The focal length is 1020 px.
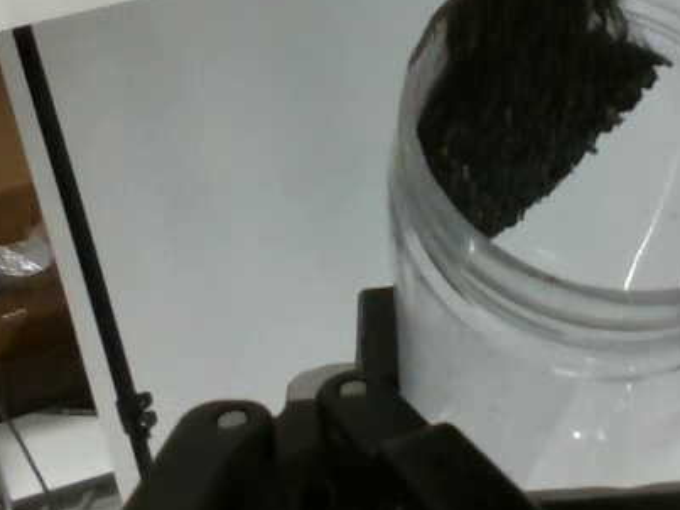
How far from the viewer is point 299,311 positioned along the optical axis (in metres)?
1.106

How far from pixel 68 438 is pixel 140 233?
884 mm

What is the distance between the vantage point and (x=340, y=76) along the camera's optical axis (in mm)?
1057

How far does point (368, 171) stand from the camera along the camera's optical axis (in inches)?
42.10

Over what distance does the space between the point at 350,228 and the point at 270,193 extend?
0.093 metres

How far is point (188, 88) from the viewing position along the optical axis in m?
1.085

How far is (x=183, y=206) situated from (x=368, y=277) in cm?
21.4

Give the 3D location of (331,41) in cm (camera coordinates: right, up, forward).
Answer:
(-0.9, 22.2, 105.2)

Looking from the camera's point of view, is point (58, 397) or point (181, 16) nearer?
point (181, 16)

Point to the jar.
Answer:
(596, 281)

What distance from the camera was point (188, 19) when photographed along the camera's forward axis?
1.072 meters

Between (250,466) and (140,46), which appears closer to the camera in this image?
(250,466)

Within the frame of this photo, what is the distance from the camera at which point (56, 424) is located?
6.149 feet

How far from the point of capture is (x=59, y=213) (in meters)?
1.032

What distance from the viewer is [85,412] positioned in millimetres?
1825

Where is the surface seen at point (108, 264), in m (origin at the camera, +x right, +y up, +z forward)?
(-0.251, -0.009, 1.132)

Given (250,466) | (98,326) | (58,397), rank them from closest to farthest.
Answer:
(250,466)
(98,326)
(58,397)

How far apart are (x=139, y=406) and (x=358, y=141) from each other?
1.147ft
